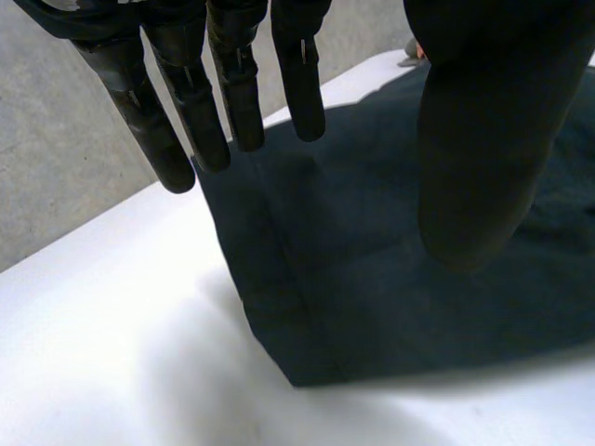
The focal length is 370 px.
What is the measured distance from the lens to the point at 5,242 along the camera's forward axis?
21.13 inches

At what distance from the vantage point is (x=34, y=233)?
1.835 feet

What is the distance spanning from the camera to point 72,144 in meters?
0.566

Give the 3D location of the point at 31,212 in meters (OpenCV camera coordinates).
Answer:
(-0.407, -0.021, 0.550)

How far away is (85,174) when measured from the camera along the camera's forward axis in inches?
23.11

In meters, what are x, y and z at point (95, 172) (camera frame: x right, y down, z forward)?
(-0.333, -0.088, 0.595)

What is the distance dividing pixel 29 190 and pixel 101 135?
0.134 metres

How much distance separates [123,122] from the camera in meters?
0.605

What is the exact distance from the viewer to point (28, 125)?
0.524 metres

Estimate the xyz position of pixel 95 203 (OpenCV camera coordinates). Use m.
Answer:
(-0.339, -0.037, 0.605)

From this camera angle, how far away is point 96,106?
1.885 feet

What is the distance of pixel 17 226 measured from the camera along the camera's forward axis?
543 mm

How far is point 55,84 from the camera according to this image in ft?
1.751

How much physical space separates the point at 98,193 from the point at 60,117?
12.7 centimetres

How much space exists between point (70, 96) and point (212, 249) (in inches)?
14.76
